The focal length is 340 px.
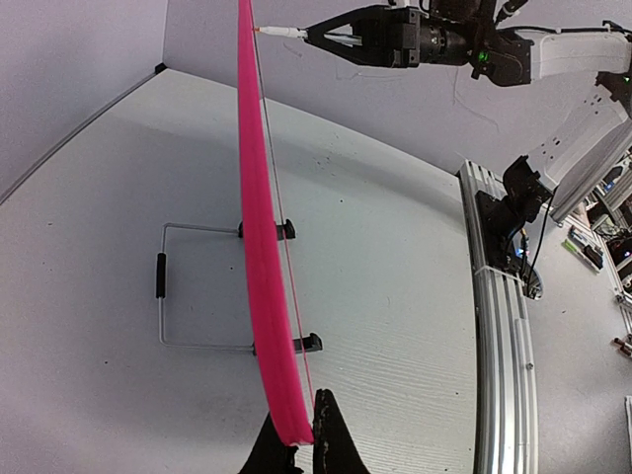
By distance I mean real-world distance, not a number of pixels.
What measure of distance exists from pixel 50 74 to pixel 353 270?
1.818 feet

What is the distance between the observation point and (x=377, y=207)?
543 millimetres

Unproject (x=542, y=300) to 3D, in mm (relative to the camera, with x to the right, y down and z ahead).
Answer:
(434, 129, 508)

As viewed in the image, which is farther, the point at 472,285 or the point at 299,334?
the point at 472,285

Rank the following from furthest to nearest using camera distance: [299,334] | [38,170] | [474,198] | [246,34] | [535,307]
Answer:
[474,198], [535,307], [38,170], [299,334], [246,34]

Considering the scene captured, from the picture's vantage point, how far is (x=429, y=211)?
0.577m

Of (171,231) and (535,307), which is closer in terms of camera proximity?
(171,231)

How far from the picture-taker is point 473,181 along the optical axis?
26.15 inches

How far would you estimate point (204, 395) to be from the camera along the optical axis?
0.967ft

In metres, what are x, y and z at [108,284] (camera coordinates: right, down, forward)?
(-0.226, 0.061, 0.333)

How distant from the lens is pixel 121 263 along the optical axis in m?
0.355

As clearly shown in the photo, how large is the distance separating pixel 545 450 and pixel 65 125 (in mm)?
919

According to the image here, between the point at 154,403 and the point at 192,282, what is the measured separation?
0.473 feet

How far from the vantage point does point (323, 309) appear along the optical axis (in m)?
0.396

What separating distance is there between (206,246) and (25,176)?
1.104 feet

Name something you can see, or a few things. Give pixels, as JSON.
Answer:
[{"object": "wire stand", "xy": [161, 276]}]

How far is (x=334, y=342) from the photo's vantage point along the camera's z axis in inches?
14.64

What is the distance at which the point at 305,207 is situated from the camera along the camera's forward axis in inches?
19.55
